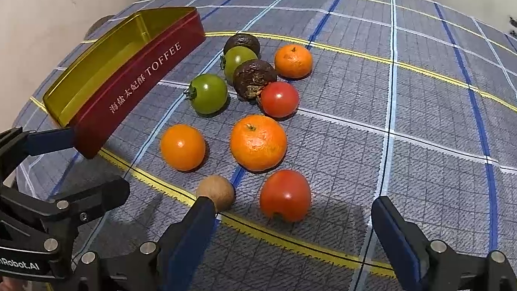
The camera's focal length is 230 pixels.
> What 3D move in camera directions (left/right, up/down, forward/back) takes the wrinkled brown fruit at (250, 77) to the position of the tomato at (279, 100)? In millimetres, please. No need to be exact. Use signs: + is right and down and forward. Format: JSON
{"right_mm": 26, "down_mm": 21, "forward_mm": -7}
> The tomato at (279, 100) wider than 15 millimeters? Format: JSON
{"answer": true}
